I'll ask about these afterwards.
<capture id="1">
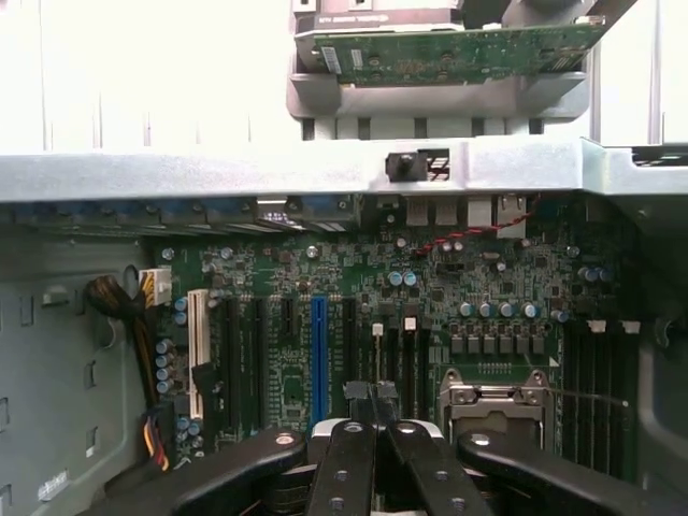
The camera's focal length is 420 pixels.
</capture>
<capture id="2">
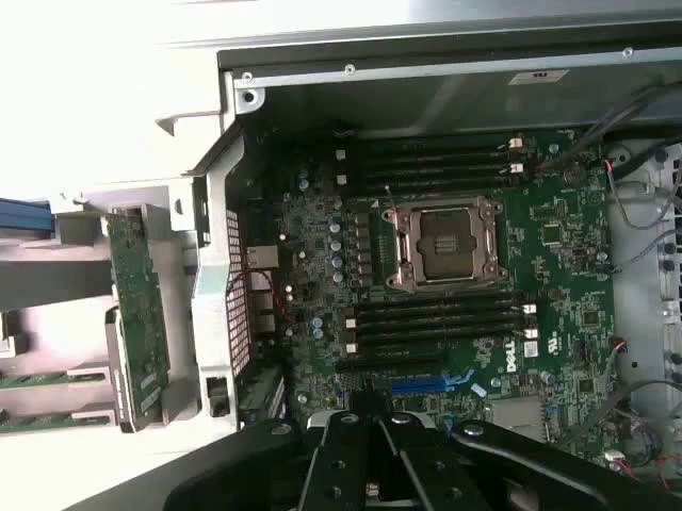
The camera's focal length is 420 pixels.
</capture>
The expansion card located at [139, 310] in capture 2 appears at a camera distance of 309 millimetres.
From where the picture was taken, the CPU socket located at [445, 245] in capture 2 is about 352 millimetres away.
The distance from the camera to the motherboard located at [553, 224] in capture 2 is 356 millimetres.
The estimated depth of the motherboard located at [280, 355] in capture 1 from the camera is 293 millimetres.
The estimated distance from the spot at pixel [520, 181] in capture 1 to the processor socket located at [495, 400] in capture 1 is 194 millimetres.
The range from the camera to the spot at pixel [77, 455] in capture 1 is 230 millimetres.
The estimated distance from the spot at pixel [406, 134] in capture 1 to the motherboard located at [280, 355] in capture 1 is 178 millimetres.
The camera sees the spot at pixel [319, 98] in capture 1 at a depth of 289 millimetres.
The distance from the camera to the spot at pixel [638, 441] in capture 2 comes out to 363 millimetres.
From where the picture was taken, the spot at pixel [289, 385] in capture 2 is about 355 millimetres away.
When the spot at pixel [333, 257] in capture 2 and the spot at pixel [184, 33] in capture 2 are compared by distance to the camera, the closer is the spot at pixel [184, 33] in capture 2.
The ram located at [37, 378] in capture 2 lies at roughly 353 millimetres from the camera.
